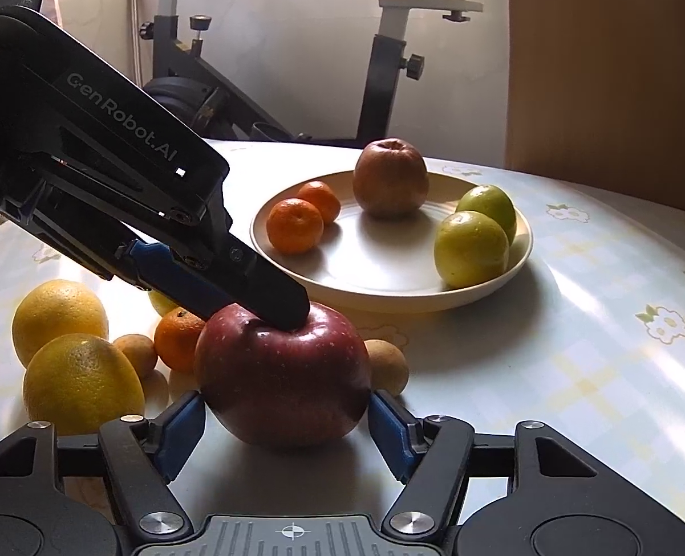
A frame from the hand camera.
what is distance of the exercise bike seen at column 388, row 43 to the camera
(1) 39.9 cm (2) 140.8 cm (3) 21.2 cm (4) 75.0 cm
4
Which of point column 292, row 359 and point column 102, row 436 is at the greater distance from the camera?
(1) point column 102, row 436 (2) point column 292, row 359
2
Estimate how far from the lens point column 52, row 462 is.
(1) 6.0 cm (2) 10.9 cm
1
Point column 616, row 465 — depth?
(1) 3.4 cm (2) 1.6 cm (3) 14.0 cm (4) 6.9 cm
3
Checking: how far is point column 122, row 171 from my camera right now?
(1) 9.5 cm (2) 15.1 cm
1
